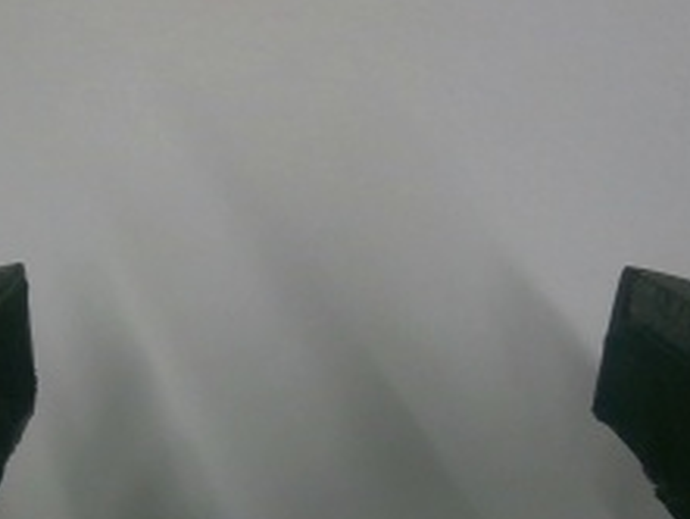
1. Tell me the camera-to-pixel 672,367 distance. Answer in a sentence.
The camera is 8.5 centimetres from pixel 672,367.
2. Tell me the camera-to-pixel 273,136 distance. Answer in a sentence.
The camera is 16.6 centimetres from pixel 273,136.
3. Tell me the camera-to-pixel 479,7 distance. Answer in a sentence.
The camera is 19.8 centimetres from pixel 479,7.
